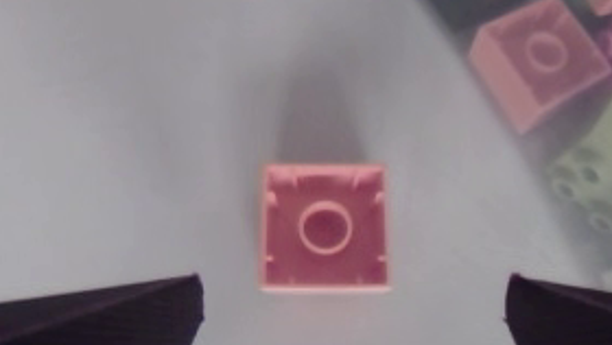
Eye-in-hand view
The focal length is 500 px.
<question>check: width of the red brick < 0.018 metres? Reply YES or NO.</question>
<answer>NO</answer>
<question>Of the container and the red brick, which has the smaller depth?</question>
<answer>the red brick</answer>
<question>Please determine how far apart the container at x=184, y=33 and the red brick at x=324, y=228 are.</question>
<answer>0.087 metres</answer>
